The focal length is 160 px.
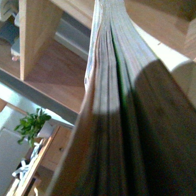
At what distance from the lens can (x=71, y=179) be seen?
0.198 ft

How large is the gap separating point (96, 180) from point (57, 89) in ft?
2.697

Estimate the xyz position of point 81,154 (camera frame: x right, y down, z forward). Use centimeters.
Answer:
(-0.7, 2.2, 6.4)

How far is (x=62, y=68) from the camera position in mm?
886

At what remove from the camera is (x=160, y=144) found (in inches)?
2.52

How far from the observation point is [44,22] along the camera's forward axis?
0.518 metres

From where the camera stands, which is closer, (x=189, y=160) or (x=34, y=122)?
(x=189, y=160)

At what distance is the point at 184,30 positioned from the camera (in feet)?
1.210

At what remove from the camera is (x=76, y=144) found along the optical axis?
6.5 centimetres

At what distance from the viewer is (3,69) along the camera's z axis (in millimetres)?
765

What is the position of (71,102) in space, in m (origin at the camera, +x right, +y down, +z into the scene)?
(-0.138, 0.025, 0.860)

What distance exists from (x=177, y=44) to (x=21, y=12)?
34.5 centimetres

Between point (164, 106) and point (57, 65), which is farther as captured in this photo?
point (57, 65)

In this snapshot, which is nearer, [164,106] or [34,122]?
[164,106]

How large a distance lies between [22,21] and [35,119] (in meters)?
1.364

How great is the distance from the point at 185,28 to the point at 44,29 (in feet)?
1.478

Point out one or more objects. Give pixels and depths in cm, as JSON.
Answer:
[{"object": "potted plant", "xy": [34, 124], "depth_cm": 155.6}]

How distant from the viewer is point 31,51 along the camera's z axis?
0.594 m
